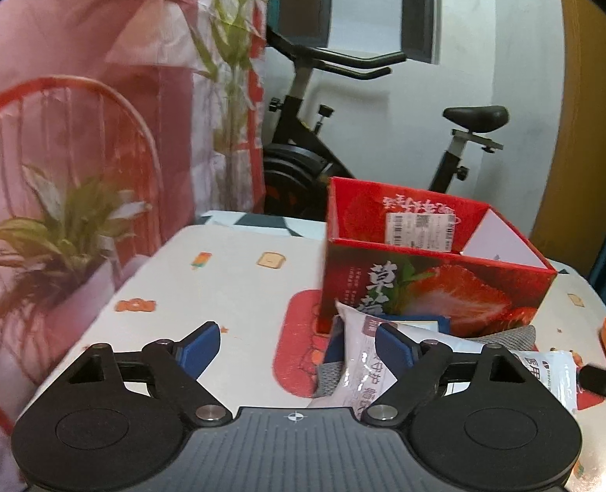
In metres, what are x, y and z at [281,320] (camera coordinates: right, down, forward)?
(-0.026, 0.094, 0.359)

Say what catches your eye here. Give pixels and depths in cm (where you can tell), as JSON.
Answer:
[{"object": "exercise bike", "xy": [294, 125], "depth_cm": 93.7}, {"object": "potted plant", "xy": [56, 237], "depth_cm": 23.8}, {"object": "patterned tablecloth", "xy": [232, 282], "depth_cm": 41.7}, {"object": "pink curtain", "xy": [68, 111], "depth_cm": 21.4}, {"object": "red strawberry-print box", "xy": [434, 276], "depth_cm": 28.4}, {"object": "pale plastic packet", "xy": [361, 369]}]

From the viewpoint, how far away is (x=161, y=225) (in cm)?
47.1

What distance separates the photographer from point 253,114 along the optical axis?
0.773m

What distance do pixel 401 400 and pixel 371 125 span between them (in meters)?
1.248

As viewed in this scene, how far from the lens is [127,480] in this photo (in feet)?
0.104

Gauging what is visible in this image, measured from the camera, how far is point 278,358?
0.305 m

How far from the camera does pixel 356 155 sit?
121.4 centimetres

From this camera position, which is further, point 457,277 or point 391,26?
point 391,26

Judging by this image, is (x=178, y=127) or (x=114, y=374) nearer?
(x=114, y=374)

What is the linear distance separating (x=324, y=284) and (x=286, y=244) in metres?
0.231

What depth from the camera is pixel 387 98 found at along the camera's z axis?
108.3cm

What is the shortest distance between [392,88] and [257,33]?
25.73 inches

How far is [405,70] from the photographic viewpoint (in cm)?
101.0

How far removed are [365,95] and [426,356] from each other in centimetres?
123.4

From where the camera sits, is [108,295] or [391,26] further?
[391,26]

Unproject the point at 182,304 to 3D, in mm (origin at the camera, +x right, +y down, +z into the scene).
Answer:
(-163, 78, 366)

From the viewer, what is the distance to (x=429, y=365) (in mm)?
80
